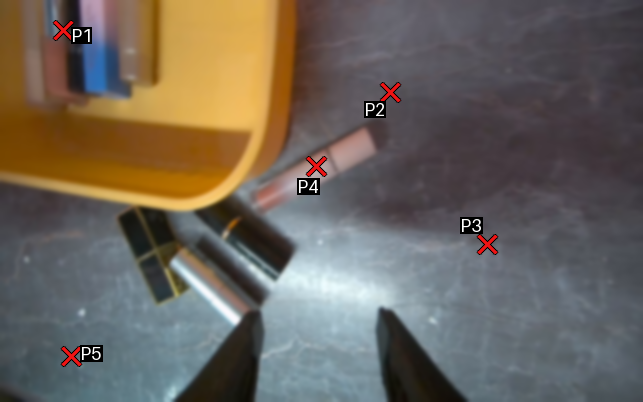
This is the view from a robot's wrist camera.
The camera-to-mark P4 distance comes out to fifteen centimetres.
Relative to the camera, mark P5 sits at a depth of twenty-three centimetres.
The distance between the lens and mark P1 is seventeen centimetres.
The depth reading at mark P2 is fifteen centimetres.
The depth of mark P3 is fifteen centimetres.
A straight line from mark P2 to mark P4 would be seven centimetres long.
